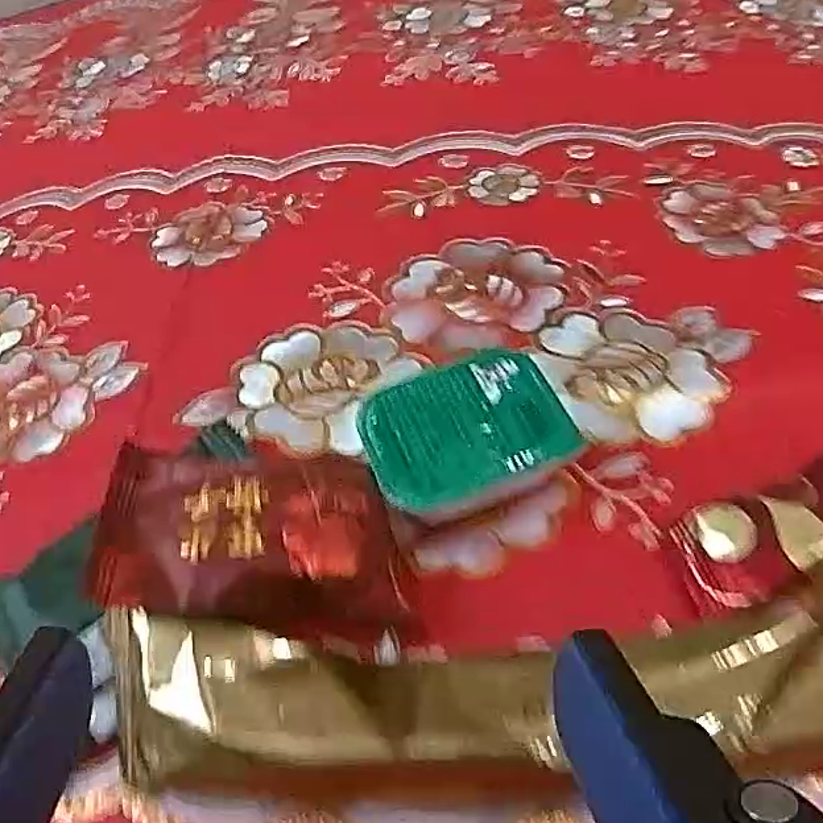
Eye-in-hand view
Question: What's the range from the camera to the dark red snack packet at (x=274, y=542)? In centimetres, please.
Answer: 18.5 centimetres

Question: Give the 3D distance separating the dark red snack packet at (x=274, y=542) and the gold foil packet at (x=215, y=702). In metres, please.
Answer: 0.039 metres

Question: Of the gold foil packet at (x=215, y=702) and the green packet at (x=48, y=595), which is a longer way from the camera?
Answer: the green packet

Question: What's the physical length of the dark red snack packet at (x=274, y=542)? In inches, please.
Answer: 2.9 inches

